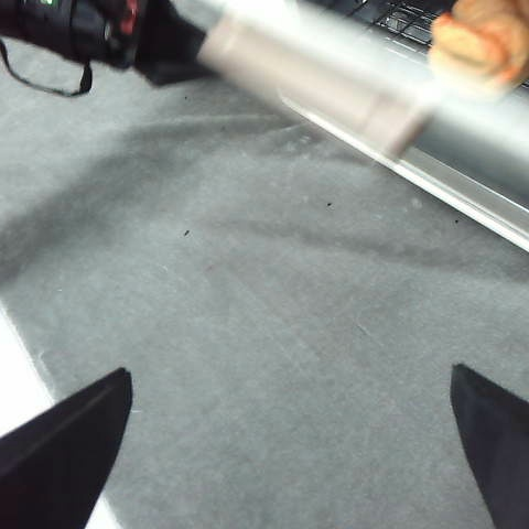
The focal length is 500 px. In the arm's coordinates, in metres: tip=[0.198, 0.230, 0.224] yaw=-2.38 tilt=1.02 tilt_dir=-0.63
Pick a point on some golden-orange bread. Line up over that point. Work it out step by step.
Golden-orange bread: pixel (492, 41)
Spot straight below the gripper: (383, 518)
Offset right in the picture ≈ 0.093 m
Offset up in the picture ≈ 0.206 m
Picture right, in the arm's axes = (cos(yaw), sin(yaw)) = (cos(-2.38), sin(-2.38)) = (-0.724, -0.690)
Picture up, in the arm's axes = (-sin(yaw), cos(yaw)) = (0.690, -0.724)
Move = offset right × picture right + offset up × picture up = 0.093 × (-0.724, -0.690) + 0.206 × (0.690, -0.724) = (0.075, -0.213) m
Target = tip + move = (0.198, 0.230) + (0.075, -0.213) = (0.273, 0.017) m
Distance to move = √(0.075² + (-0.213)²) = 0.226 m
Already lined up (within 0.02 m)? 0.226 ≥ 0.02, so no
